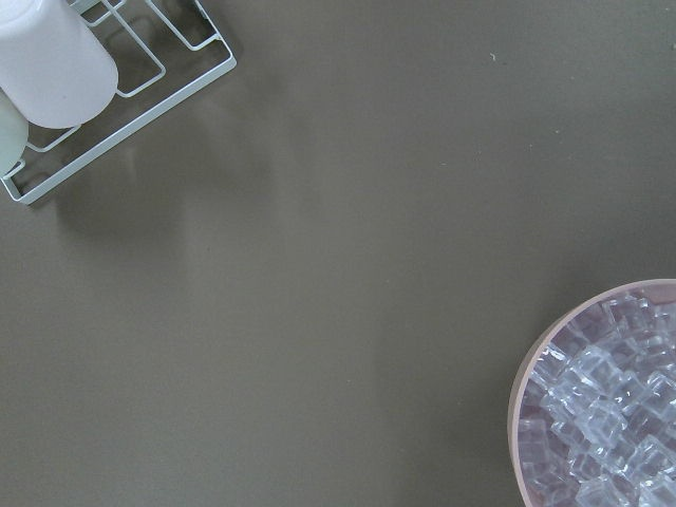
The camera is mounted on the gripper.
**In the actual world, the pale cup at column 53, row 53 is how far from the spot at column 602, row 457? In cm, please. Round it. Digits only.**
44

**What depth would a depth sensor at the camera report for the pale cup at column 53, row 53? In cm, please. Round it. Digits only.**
30

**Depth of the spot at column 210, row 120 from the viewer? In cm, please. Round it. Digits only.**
43

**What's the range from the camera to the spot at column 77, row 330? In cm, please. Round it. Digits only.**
42

